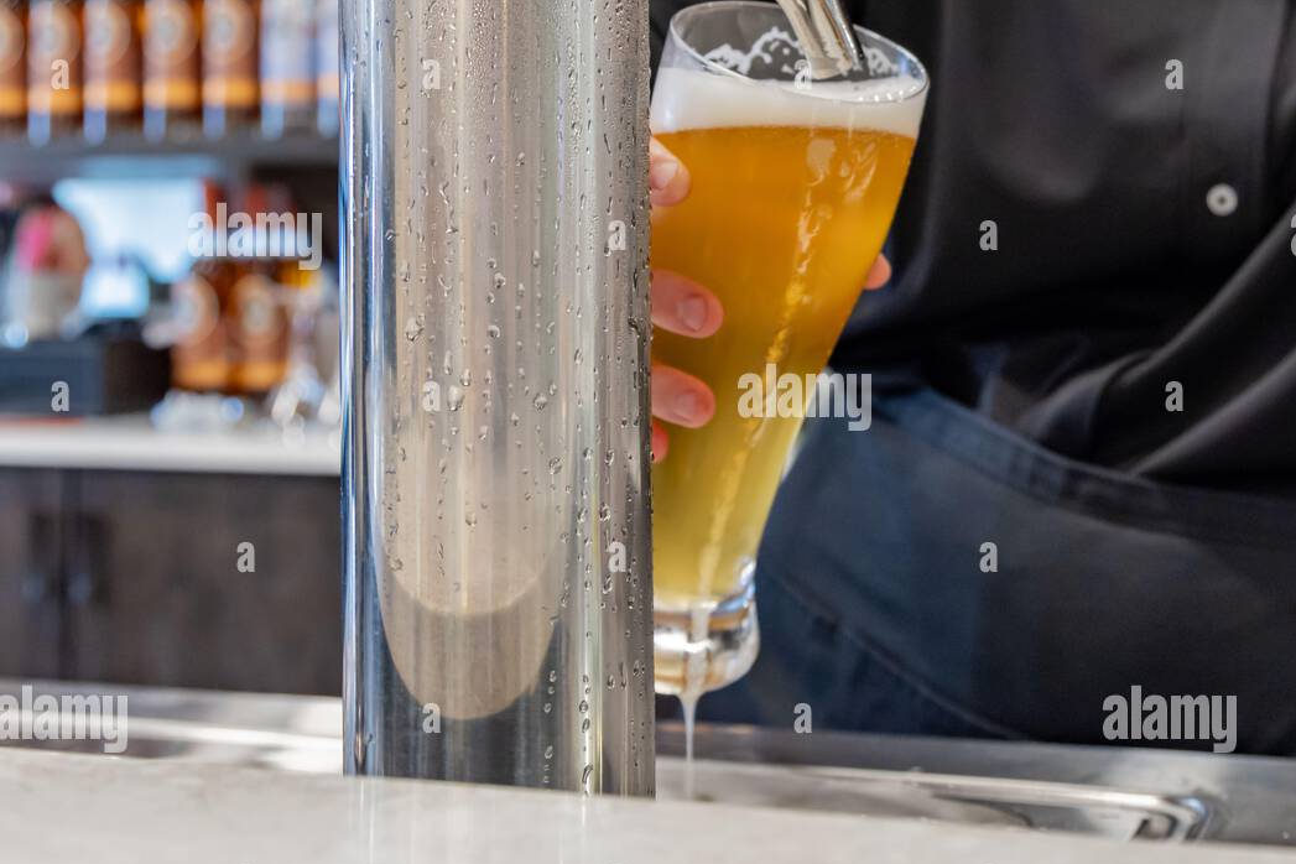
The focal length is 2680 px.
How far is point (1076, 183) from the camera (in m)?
1.180
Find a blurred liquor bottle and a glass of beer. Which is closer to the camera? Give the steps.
Blurred liquor bottle: pixel (291, 27), depth ≈ 227.0 cm
Glass of beer: pixel (771, 291), depth ≈ 78.3 cm
Compare the depths: 78.3 < 227.0
Answer: glass of beer
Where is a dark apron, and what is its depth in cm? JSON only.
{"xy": [1110, 604], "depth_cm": 116.6}
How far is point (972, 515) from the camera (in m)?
1.190
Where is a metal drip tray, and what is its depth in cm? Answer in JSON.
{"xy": [933, 799], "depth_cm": 80.8}
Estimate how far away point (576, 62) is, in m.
0.604
